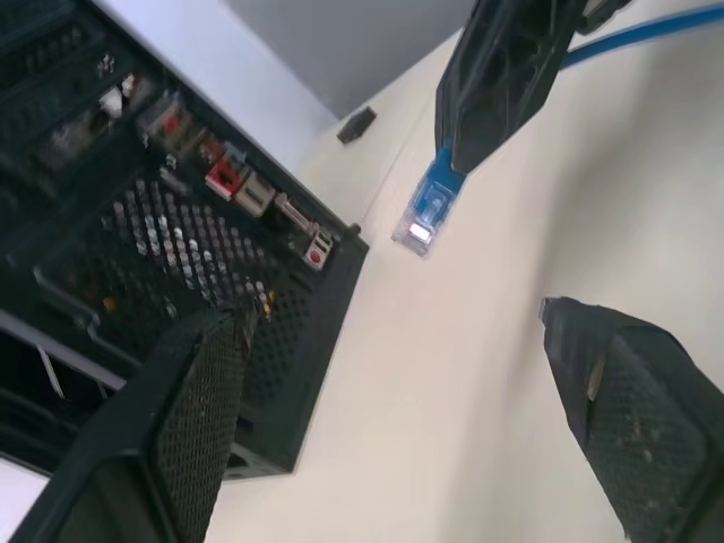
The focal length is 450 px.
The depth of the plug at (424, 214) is 13.0cm.
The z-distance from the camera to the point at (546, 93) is 12.2cm.
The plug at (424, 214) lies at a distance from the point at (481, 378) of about 9.1cm.
